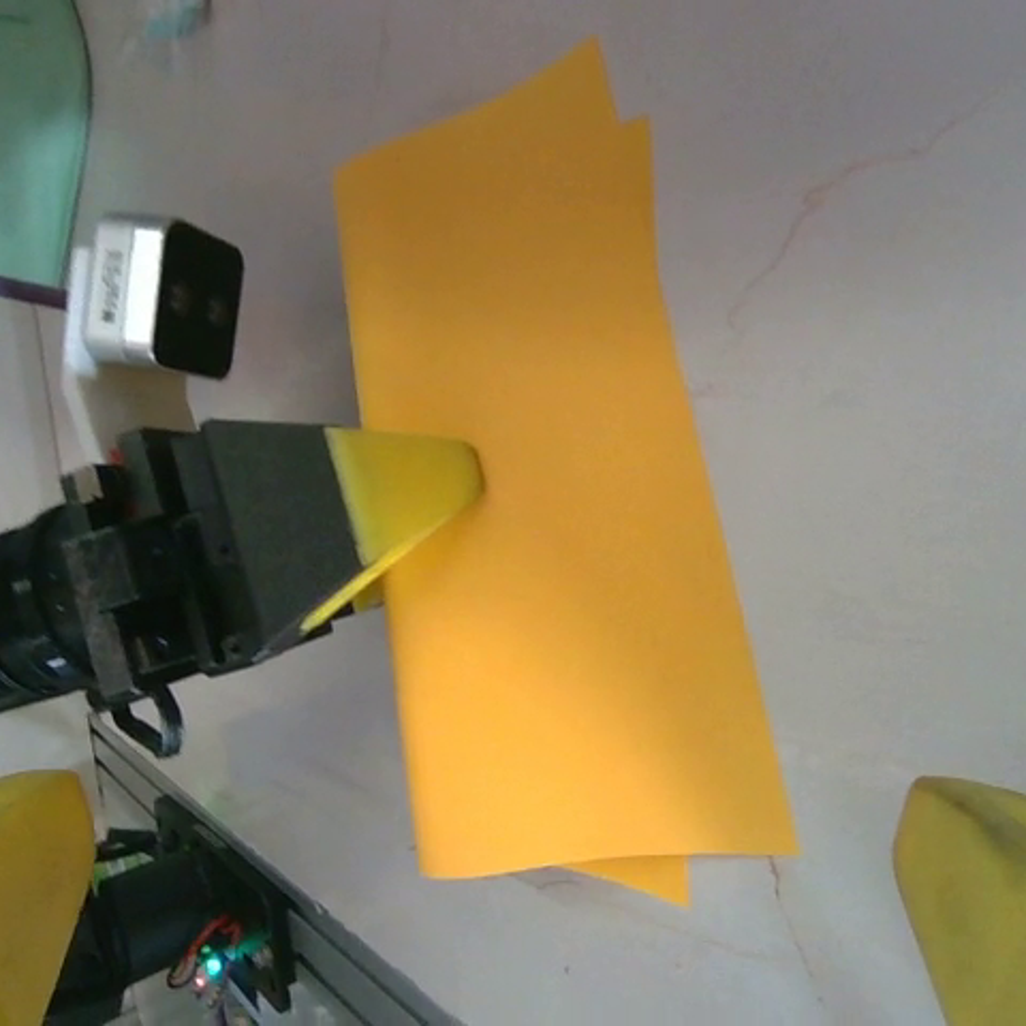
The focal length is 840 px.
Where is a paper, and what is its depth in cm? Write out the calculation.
Position in the image: (584, 725)
Endpoints: (455, 119), (613, 877)
Span in the image = sqrt((613 - 455)^2 + (877 - 119)^2) = 774 px
Actual span: about 22.1 cm
Depth = focal length * actual span / span in the image = 840 * 22.1 / 774 = 24.0 cm
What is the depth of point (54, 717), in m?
0.753
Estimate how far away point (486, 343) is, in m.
0.235
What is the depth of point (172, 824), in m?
0.575
